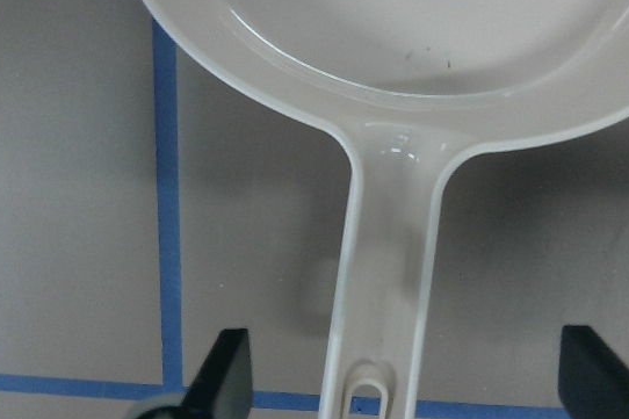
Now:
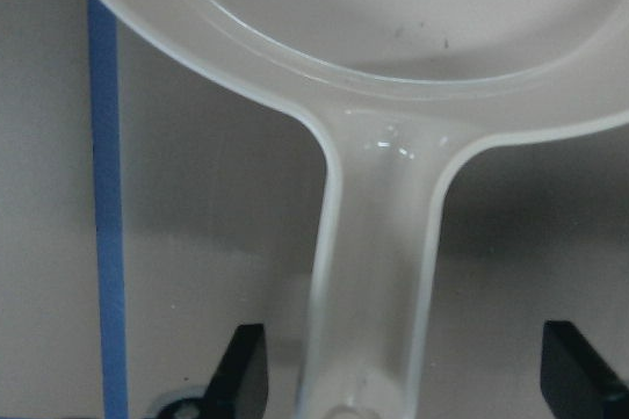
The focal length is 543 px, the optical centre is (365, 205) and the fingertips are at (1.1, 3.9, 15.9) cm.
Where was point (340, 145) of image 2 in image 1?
[361, 152]
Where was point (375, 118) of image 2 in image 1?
[389, 129]
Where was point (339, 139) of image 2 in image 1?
[360, 147]
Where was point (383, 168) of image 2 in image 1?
[395, 170]
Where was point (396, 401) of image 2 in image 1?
[405, 363]
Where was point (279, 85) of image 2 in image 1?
[312, 103]
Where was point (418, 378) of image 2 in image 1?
[420, 354]
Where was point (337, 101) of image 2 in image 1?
[358, 116]
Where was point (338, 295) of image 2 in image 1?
[360, 271]
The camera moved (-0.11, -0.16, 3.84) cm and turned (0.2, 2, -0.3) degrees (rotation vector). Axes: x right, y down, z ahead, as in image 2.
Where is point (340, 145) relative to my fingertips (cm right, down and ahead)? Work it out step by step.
Same point in image 1: (361, 152)
Lens distortion: small
With the camera's turn undone = (361, 152) rotated by (-0.2, -2, 0.3) degrees = (342, 154)
Parallax in y = 154 − 145 = 9 px, too small to triangulate
Depth by eye ≈ 14.3 cm
Right of the camera = (x − centre x) × depth ÷ focal length = (340 − 365) × 14.3 ÷ 543 = -0.7 cm
Down from the camera = (y − centre y) × depth ÷ focal length = (145 − 205) × 14.3 ÷ 543 = -1.6 cm
From the fingertips = (right, down, depth) − fingertips = (-0.7, -1.6, 14.3) − (1.1, 3.9, 15.9) = (-1.8, -5.5, -1.6) cm
Between the fingers? no
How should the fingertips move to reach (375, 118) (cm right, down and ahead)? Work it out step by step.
Same point in image 1: (389, 129)
Lens distortion: small
With the camera's turn undone = (389, 129) rotated by (-0.2, -2, 0.3) degrees = (370, 131)
Parallax in y = 131 − 118 = 13 px
Pixels from centre = 131 − 205 = -74 px
Depth = (focal length × move down − pixels from centre × move ahead) ÷ parallax = (543 × (-0.16) − (-74) × 3.84) ÷ 13 = (-86.88 − (-284.16)) ÷ 13 = 197.28 ÷ 13 = 15.2 cm
Right of the camera = (x − centre x) × depth ÷ focal length = (375 − 365) × 15.2 ÷ 543 = 0.3 cm
Down from the camera = (y − centre y) × depth ÷ focal length = (118 − 205) × 15.2 ÷ 543 = -2.4 cm
From the fingertips = (right, down, depth) − fingertips = (0.3, -2.4, 15.2) − (1.1, 3.9, 15.9) = (-0.8, -6.3, -0.7) cm
Between the fingers? no
